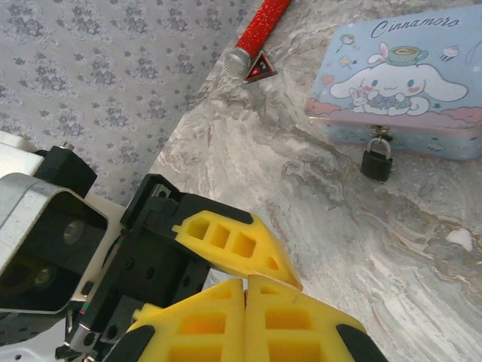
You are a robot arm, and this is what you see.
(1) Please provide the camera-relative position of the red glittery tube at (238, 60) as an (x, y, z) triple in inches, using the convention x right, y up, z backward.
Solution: [-0.3, 8.4, -20.4]
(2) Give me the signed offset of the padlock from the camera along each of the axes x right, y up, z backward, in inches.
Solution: [5.9, 0.8, -12.9]
